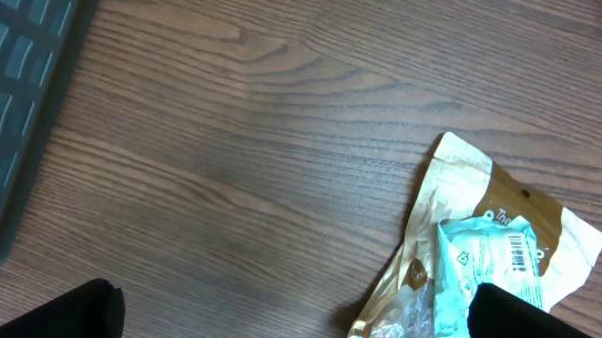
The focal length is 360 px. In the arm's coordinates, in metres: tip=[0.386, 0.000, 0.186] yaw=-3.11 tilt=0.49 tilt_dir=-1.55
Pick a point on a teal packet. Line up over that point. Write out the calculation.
Teal packet: pixel (486, 249)
Where the gripper would land: (287, 223)
Error right in the picture ≈ 0.133 m
Error up in the picture ≈ -0.011 m
Picture right, in the arm's axes = (cos(yaw), sin(yaw)) = (cos(-3.11), sin(-3.11)) = (-1.000, -0.032)
Picture up, in the arm's axes = (-sin(yaw), cos(yaw)) = (0.032, -1.000)
Move = error right × picture right + error up × picture up = 0.133 × (-1.000, -0.032) + (-0.011) × (0.032, -1.000) = (-0.133, 0.007) m
New position = tip + move = (0.386, 0.000) + (-0.133, 0.007) = (0.253, 0.007) m
Length of the move = √((-0.133)² + 0.007²) = 0.133 m
Lined up before the move (within 0.02 m)? 0.133 ≥ 0.02, so no
